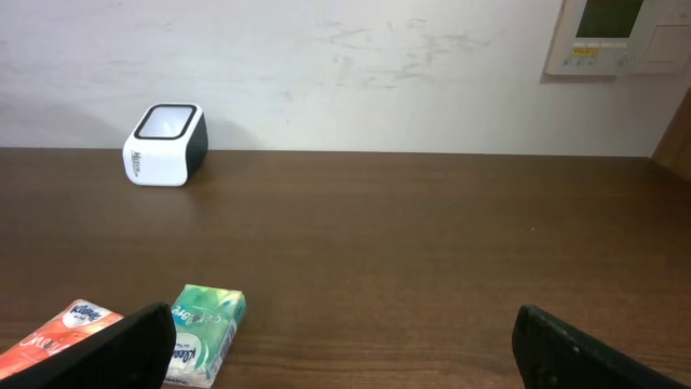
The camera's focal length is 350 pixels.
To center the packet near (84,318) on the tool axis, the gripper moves 20.0 centimeters to the left and 12.8 centimeters down.
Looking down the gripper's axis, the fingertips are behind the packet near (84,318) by 13.0 centimeters.
